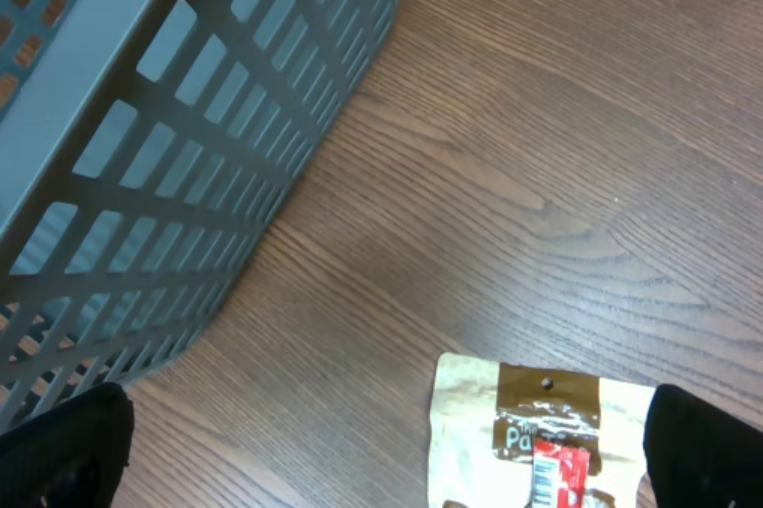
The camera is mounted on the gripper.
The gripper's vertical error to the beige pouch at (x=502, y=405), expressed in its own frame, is 18 centimeters down.
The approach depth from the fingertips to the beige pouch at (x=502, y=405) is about 18 centimeters.
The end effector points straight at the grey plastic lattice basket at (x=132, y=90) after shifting 7 centimeters left and 5 centimeters up.
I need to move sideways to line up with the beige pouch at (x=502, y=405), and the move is 8 centimeters right.
